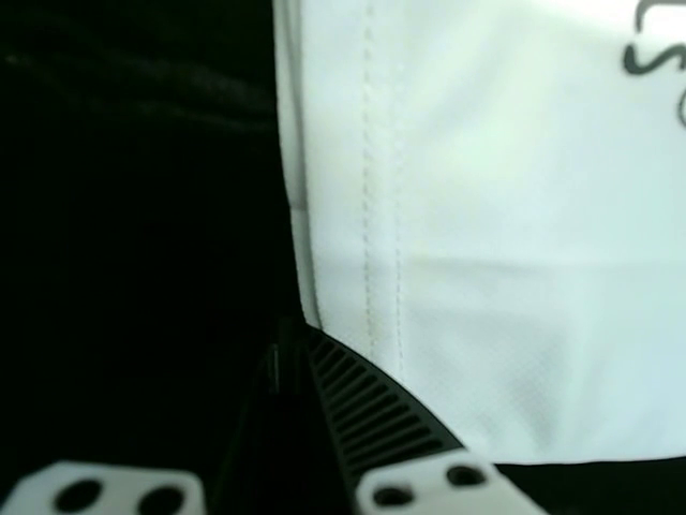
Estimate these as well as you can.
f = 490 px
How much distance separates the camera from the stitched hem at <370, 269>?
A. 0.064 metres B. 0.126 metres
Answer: B
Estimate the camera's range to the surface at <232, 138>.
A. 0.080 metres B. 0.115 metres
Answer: B
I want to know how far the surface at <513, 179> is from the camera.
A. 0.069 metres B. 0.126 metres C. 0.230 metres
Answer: B
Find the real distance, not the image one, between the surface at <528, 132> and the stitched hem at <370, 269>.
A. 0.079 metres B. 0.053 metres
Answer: B
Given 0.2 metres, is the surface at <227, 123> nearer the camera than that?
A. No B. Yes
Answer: B
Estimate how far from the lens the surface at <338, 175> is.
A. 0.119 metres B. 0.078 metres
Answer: A
